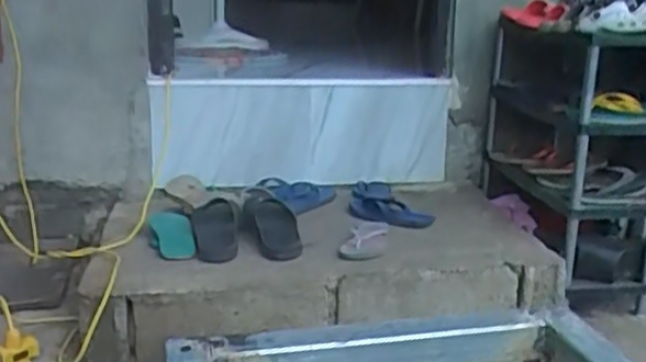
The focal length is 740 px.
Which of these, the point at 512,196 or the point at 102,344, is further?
the point at 512,196

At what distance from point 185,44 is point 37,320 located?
1257 mm

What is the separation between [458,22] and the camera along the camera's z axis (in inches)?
73.93

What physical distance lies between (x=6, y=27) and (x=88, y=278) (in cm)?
53.7

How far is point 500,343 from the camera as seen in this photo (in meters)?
0.364

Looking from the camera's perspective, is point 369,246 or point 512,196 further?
point 512,196

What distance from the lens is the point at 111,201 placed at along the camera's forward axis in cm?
190.2

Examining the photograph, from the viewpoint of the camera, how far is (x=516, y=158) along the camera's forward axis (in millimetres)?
1962

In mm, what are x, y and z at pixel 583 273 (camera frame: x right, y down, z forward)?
(578, 206, 1637)

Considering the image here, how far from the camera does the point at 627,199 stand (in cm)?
162.2

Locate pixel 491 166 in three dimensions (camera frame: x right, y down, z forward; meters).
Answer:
(0.461, -0.041, 2.016)

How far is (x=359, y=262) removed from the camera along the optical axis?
61.09 inches

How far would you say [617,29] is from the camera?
1436 mm

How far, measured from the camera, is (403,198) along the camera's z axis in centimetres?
198.6

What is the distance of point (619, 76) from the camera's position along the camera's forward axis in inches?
60.62

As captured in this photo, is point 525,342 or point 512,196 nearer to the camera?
point 525,342

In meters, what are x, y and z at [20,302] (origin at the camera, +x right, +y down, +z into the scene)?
(-0.667, 0.267, 1.629)

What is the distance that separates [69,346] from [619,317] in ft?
3.891

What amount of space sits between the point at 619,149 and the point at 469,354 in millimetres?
1674

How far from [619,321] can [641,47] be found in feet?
2.024

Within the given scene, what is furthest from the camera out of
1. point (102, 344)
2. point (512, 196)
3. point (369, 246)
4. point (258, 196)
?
point (512, 196)

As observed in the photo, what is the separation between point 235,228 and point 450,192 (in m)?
0.658

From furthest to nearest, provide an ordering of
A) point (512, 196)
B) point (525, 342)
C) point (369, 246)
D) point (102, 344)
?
point (512, 196) → point (369, 246) → point (102, 344) → point (525, 342)
